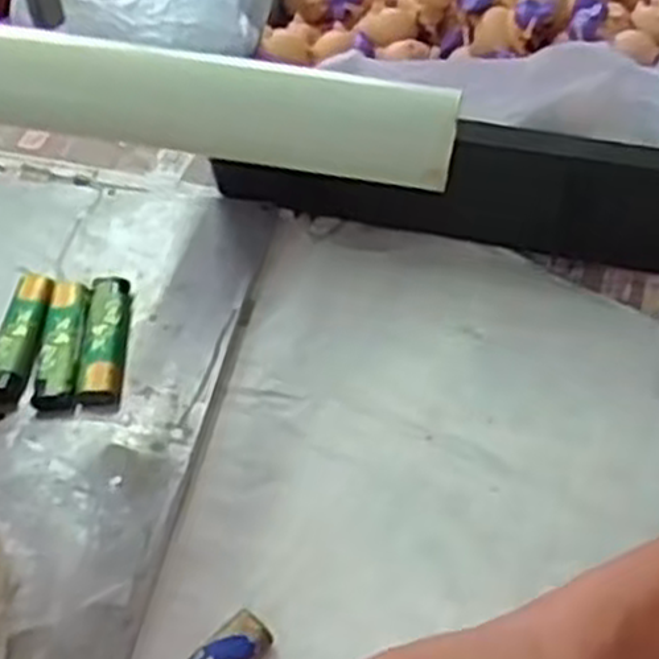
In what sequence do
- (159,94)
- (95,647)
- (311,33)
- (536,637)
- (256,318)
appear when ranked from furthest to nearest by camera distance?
1. (311,33)
2. (256,318)
3. (95,647)
4. (536,637)
5. (159,94)

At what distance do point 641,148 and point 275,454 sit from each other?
0.229 metres

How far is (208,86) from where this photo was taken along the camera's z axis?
21.0 centimetres

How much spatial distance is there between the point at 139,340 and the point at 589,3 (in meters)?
0.295

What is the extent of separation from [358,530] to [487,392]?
0.101 metres

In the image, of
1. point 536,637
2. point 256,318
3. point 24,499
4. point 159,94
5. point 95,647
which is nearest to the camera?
point 159,94

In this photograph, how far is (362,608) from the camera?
443 millimetres

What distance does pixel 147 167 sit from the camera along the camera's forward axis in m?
0.657

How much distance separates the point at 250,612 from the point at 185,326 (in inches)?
6.81

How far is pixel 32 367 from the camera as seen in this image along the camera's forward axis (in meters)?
0.522

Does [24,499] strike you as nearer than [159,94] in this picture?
No

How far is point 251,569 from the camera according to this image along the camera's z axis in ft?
1.502

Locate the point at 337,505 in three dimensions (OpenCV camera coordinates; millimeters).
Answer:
(4, 82, 479)

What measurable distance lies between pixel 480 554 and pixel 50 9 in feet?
1.005

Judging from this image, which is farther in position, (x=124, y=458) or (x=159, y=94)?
(x=124, y=458)

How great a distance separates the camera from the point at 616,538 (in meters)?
0.459

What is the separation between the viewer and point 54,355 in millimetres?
523

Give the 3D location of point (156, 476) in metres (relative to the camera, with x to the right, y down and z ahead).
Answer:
(-0.081, 0.069, 0.484)

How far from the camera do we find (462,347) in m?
0.537

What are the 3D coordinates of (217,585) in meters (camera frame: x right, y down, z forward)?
(-0.050, 0.114, 0.456)

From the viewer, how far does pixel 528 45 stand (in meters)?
0.555

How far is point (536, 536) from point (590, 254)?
0.574 ft

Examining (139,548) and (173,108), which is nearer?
(173,108)
